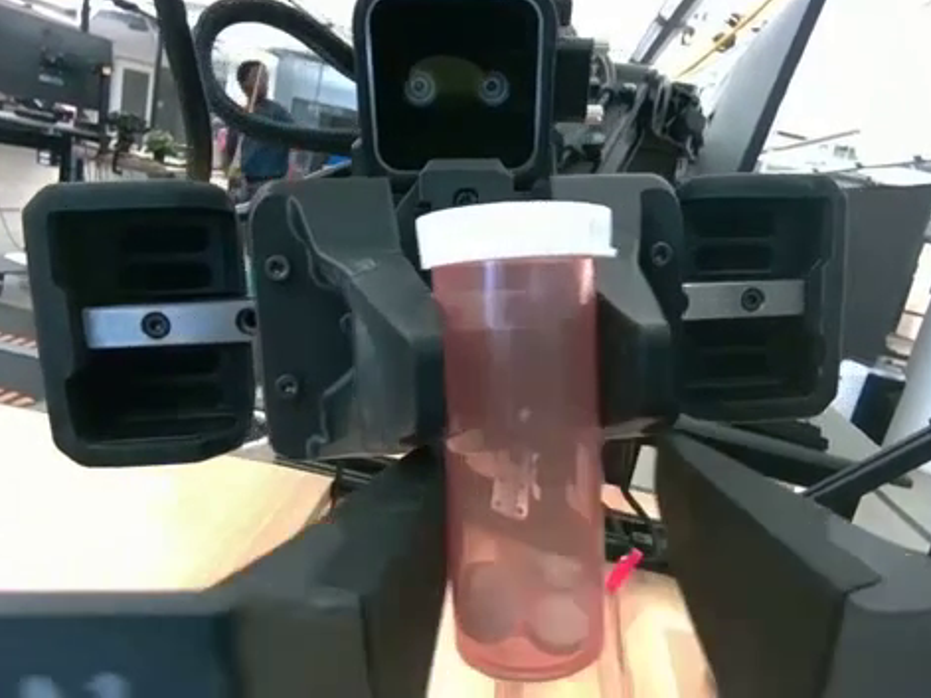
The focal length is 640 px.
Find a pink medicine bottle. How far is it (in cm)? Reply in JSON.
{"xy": [508, 252], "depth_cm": 8.6}
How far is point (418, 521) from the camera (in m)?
0.079
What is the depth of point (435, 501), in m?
0.088
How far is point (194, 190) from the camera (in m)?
0.142
